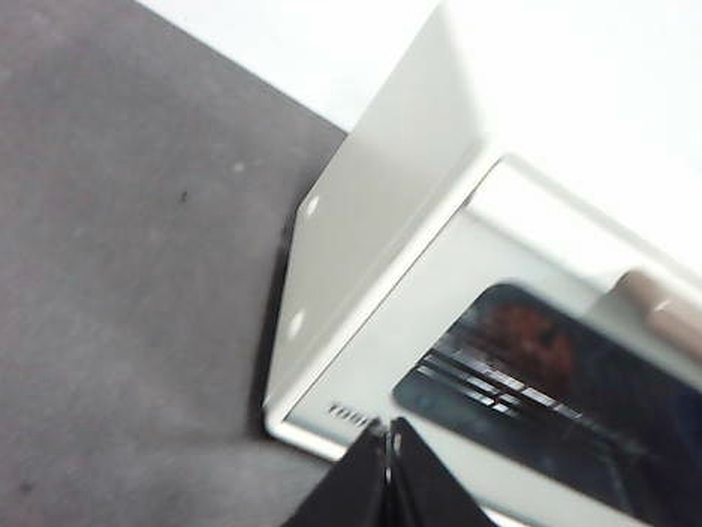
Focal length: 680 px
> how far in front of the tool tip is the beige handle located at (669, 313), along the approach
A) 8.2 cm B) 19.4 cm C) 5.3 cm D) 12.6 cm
D)
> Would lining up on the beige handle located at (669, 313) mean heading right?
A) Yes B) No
A)
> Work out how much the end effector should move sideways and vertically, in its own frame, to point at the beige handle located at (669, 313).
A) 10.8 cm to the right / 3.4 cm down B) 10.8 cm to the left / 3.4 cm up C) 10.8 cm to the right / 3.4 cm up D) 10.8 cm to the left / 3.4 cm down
A)
